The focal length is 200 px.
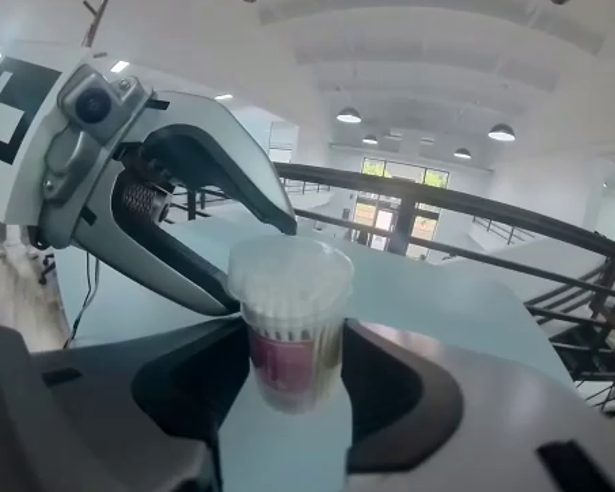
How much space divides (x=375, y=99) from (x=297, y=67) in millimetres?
2249

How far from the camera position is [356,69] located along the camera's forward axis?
3571 mm

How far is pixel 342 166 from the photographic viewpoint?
6390 mm

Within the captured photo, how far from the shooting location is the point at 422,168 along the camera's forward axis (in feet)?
17.940

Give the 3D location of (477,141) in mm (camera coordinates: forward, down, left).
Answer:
(4419, -2819, -4900)

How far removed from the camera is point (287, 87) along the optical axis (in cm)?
393.7

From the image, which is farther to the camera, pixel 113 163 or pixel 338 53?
pixel 338 53

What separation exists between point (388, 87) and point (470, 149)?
3.071m

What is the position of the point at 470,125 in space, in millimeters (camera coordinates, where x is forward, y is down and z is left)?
(4164, -3150, -4522)

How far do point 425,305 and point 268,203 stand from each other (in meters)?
0.513

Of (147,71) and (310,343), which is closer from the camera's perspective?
(310,343)

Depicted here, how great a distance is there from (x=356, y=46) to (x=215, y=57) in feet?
8.904

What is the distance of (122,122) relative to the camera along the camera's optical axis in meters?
0.066

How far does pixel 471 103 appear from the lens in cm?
334.7

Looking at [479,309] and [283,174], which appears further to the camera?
[283,174]

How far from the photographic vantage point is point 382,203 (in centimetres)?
630.4

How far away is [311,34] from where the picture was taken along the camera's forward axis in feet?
8.992

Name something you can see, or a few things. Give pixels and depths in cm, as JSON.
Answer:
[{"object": "pinkish label", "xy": [296, 336], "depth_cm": 8.3}]
